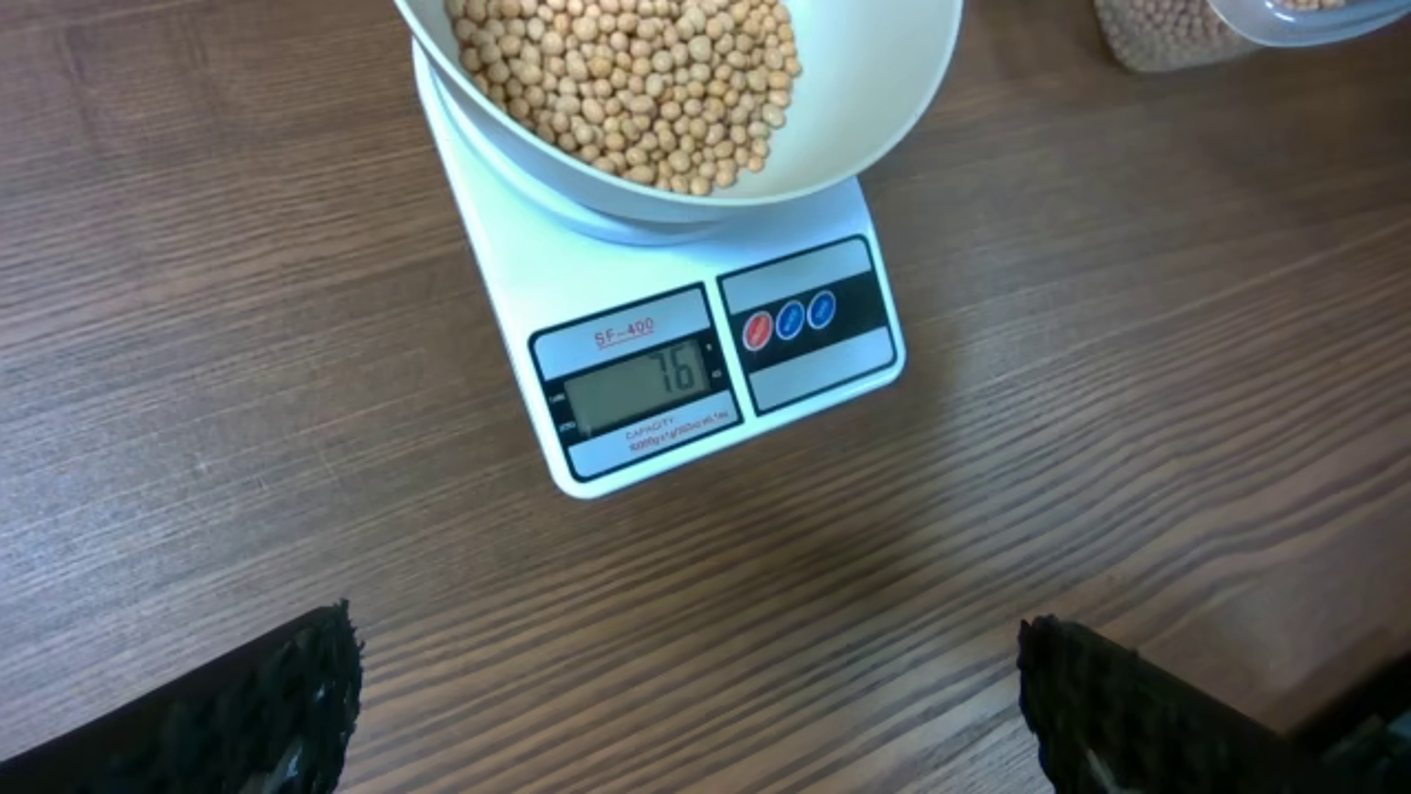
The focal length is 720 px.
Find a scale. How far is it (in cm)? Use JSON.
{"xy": [693, 331], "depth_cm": 26.4}
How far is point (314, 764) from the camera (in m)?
0.085
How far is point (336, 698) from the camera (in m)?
0.090
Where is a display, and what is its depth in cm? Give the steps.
Location: (625, 389)
Edge pixels: (573, 410), (702, 364)
Size in the image = sqrt((702 - 573)**2 + (410 - 364)**2) = 137 px
Actual size ~ 5.0 cm
Depth = focal length * actual size / size in the image = 720 * 5.0 / 137 = 26.3 cm
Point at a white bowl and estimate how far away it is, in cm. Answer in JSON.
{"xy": [874, 43], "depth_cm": 23.5}
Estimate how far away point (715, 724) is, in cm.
27.4
